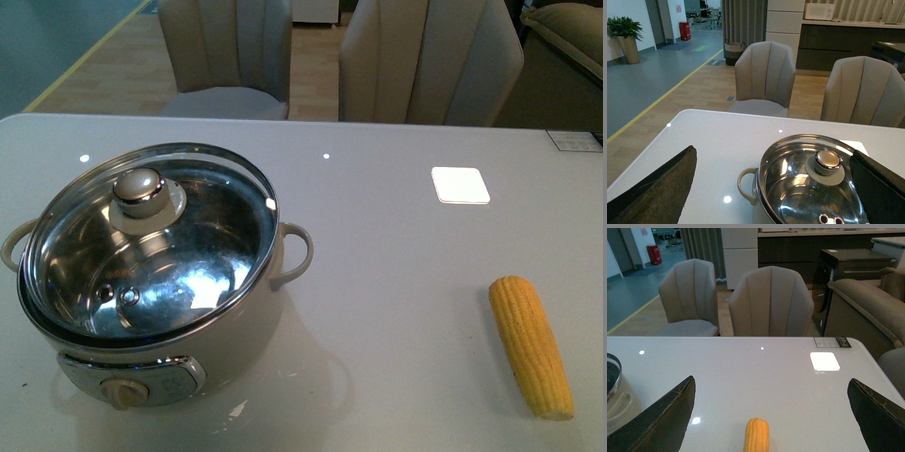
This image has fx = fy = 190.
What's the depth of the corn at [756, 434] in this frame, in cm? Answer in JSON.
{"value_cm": 37.5}
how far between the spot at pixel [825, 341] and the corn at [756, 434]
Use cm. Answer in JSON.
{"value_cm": 56.0}
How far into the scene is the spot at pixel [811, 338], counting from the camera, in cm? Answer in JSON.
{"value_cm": 84.4}
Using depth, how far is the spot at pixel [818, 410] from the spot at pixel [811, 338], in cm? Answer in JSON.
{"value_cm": 40.4}
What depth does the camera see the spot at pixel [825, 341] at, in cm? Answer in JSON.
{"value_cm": 80.5}
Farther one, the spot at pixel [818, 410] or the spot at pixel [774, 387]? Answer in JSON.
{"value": "spot at pixel [774, 387]"}
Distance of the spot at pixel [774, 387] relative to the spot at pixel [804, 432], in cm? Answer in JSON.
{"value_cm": 16.6}
